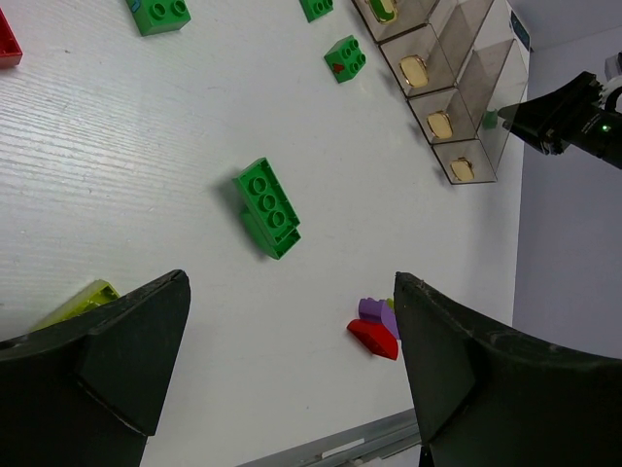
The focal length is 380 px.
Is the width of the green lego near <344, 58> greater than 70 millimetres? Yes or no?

no

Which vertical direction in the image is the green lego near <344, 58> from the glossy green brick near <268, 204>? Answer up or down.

up

